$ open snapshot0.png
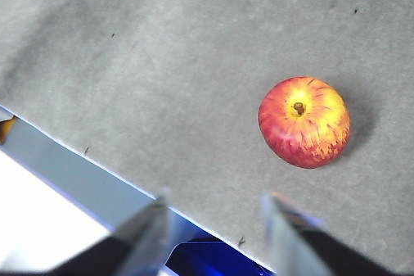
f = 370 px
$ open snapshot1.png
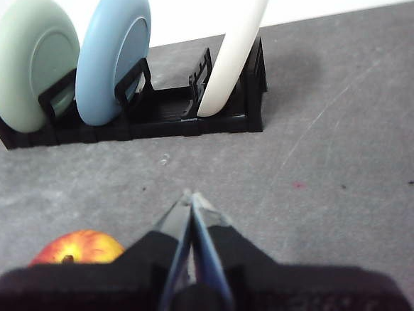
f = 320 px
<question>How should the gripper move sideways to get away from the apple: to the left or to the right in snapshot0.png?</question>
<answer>left</answer>
